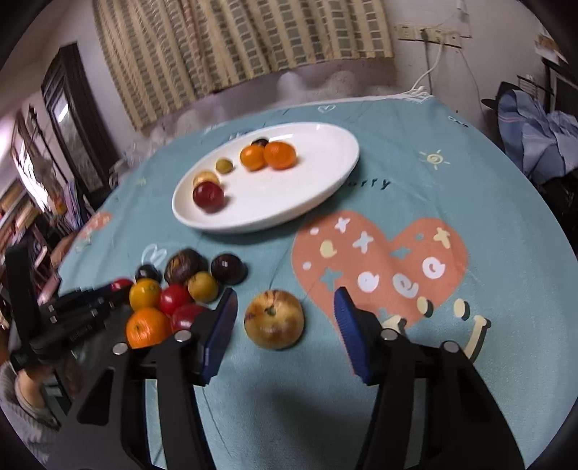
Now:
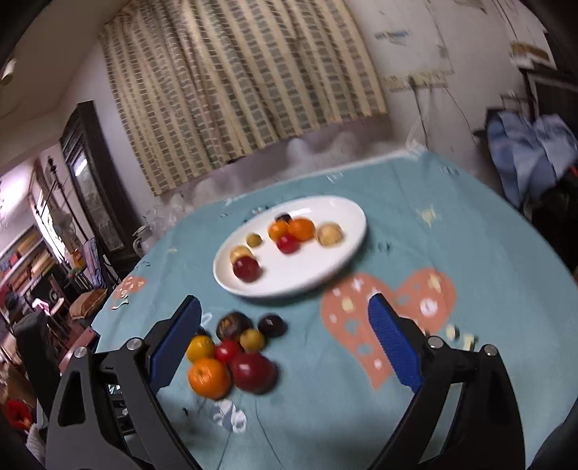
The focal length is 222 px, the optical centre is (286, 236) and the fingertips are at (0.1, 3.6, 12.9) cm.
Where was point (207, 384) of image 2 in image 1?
[143, 343]
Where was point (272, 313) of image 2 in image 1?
[230, 253]
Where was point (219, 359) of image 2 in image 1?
[161, 310]
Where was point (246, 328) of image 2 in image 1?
[197, 271]
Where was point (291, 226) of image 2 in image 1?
[267, 151]
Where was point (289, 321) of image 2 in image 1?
[251, 265]
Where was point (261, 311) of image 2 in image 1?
[219, 250]
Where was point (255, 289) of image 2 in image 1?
[215, 220]
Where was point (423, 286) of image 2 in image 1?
[427, 239]
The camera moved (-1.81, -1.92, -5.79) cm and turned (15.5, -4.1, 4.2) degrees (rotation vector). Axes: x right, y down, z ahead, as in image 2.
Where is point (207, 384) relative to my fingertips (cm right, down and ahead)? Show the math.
Same point in image 1: (143, 343)
Lens distortion: too large to triangulate
Depth ≈ 17.1 cm
Right of the camera ≈ -7.7 cm
Down from the camera ≈ 14.5 cm
Offset = (right, down, depth) - fingertips = (-7.7, 14.5, 17.1) - (0.1, 3.6, 12.9) = (-7.8, 10.9, 4.2) cm
If I closed now, would that point be between the fingertips? no
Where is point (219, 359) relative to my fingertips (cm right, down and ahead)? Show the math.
Same point in image 1: (161, 310)
Lens distortion: too large to triangulate
Depth ≈ 20.7 cm
Right of the camera ≈ -7.3 cm
Down from the camera ≈ 13.4 cm
Offset = (right, down, depth) - fingertips = (-7.3, 13.4, 20.7) - (0.1, 3.6, 12.9) = (-7.4, 9.8, 7.8) cm
If I closed now, would that point be between the fingertips? no
